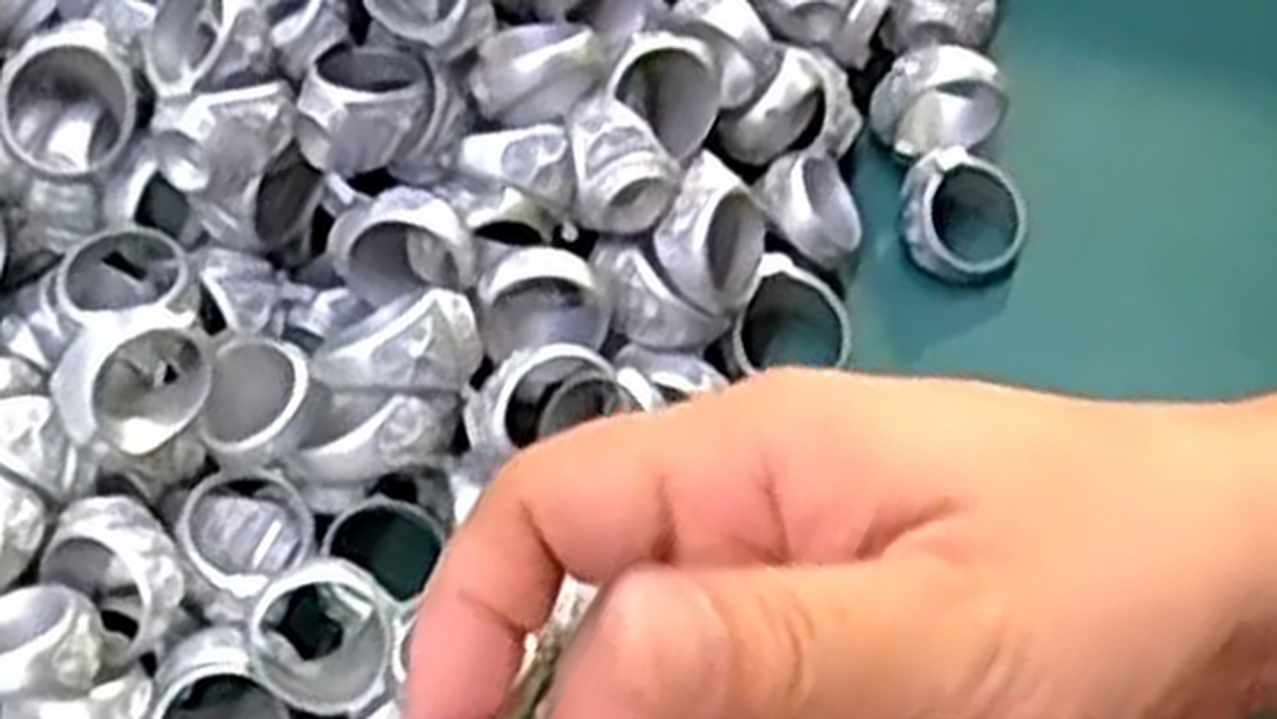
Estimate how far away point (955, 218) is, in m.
0.374
